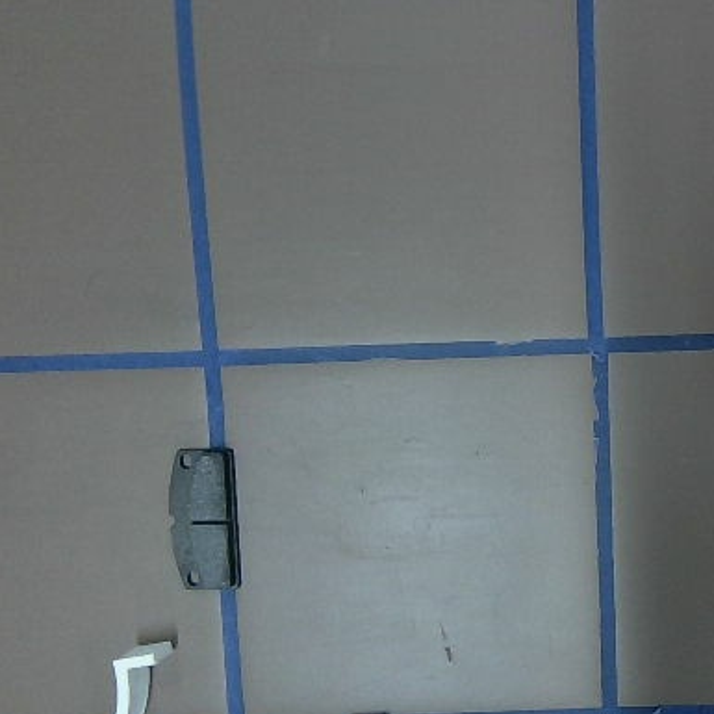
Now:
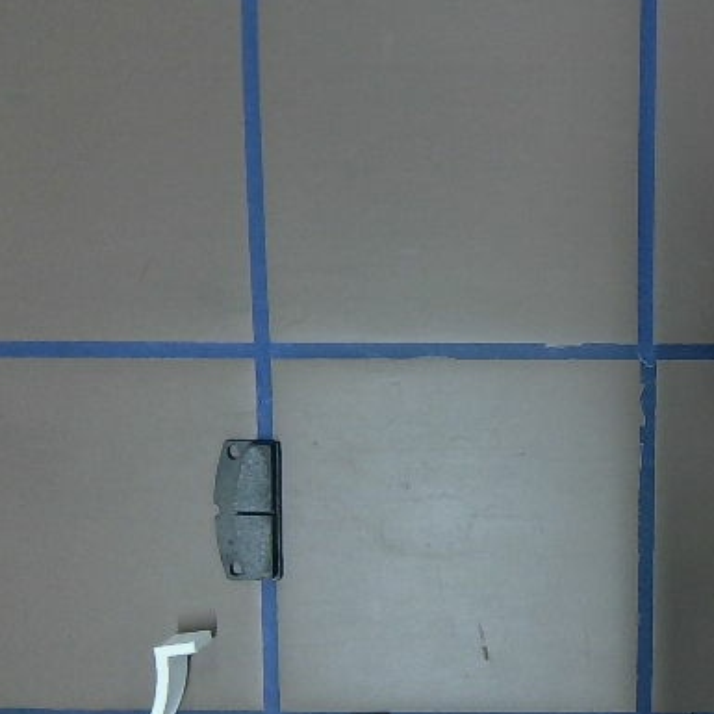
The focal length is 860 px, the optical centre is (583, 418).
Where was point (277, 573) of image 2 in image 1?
[235, 582]
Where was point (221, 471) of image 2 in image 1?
[175, 482]
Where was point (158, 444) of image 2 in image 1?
[110, 456]
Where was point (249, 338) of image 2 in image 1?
[197, 346]
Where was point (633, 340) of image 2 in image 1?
[583, 334]
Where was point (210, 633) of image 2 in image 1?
[170, 644]
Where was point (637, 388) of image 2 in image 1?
[589, 382]
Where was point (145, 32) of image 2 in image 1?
[80, 42]
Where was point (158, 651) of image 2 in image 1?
[117, 664]
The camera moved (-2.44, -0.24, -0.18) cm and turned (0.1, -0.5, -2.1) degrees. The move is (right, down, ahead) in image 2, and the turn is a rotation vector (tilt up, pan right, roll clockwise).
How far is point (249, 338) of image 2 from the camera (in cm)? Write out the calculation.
Match in image 1: (197, 346)
Lens distortion: small
With the camera's turn undone = (197, 346) rotated by (-0.1, 0.5, 2.1) degrees = (209, 334)
Disparity in x = 209 - 249 = -40 px
Pixels from centre = 209 - 583 = -374 px
Depth = (focal length * move right - pixels from centre * move ahead) / disparity = (860 * (-2.44) - (-374) * (-0.18)) / (-40) = (-2098.4 - 67.32) / (-40) = -2165.72 / (-40) = 54.1 cm
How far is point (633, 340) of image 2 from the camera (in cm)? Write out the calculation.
Match in image 1: (583, 334)
Lens distortion: small
With the camera's turn undone = (583, 334) rotated by (-0.1, 0.5, 2.1) degrees = (594, 336)
Disparity in x = 594 - 633 = -39 px
Pixels from centre = 594 - 583 = 11 px
Depth = (focal length * move right - pixels from centre * move ahead) / disparity = (860 * (-2.44) - 11 * (-0.18)) / (-39) = (-2098.4 - (-1.98)) / (-39) = -2096.42 / (-39) = 53.8 cm
